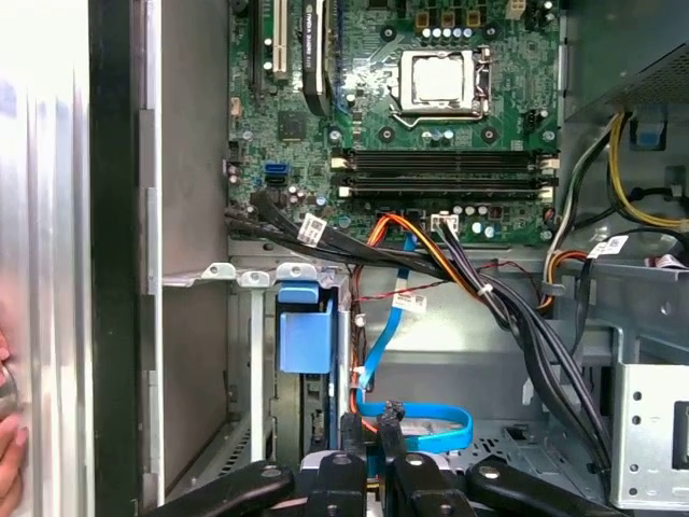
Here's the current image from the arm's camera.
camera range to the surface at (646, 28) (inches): 8.8
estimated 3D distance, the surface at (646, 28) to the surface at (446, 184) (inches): 5.4
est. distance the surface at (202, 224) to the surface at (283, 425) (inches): 5.8
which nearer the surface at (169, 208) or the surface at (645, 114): surface at (169, 208)
